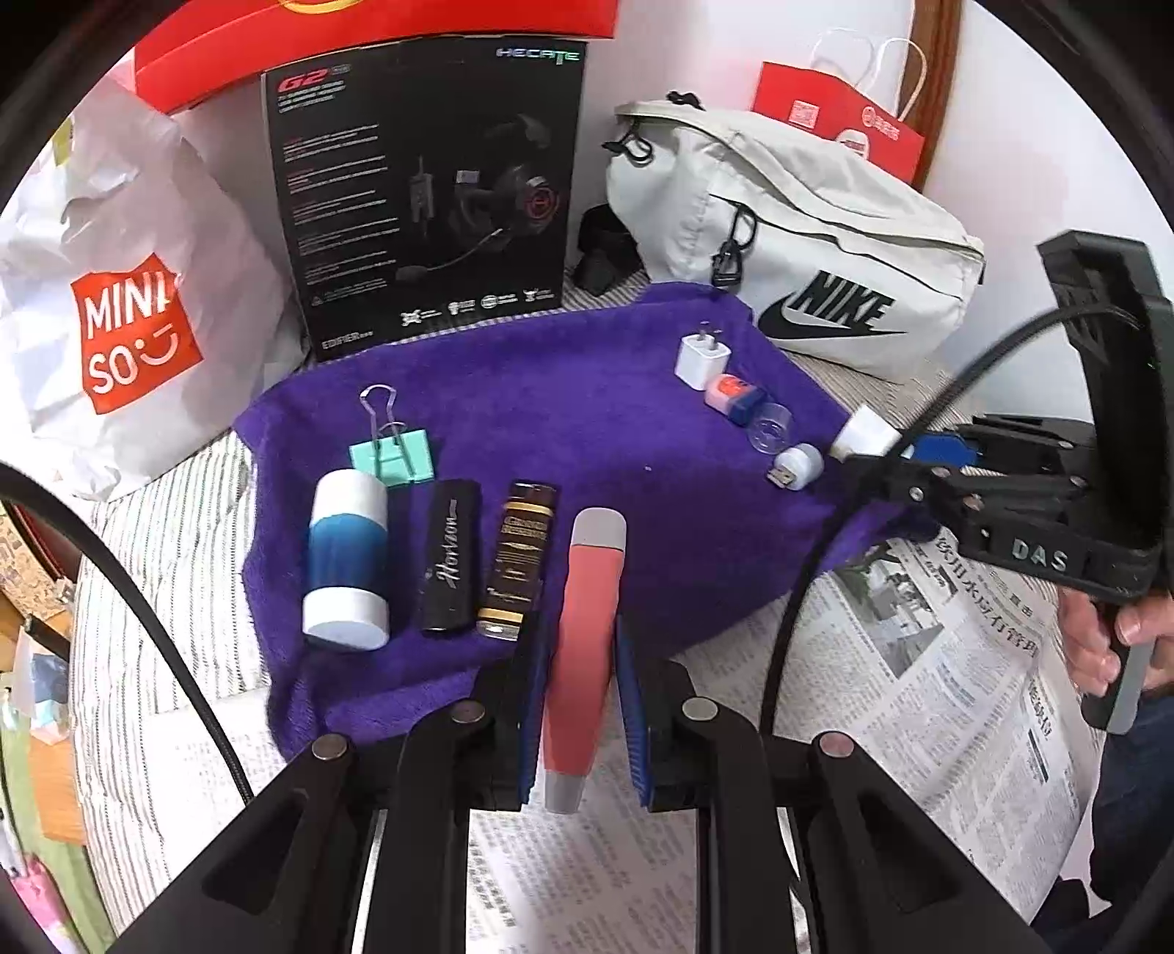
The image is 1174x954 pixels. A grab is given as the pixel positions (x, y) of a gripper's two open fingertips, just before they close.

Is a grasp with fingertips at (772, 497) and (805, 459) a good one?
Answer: Yes

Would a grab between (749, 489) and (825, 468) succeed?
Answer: Yes

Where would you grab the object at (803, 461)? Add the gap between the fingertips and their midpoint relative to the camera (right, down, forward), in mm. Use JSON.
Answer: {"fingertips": [[751, 456], [831, 497]], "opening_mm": 55, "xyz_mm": [126, -20, 245]}

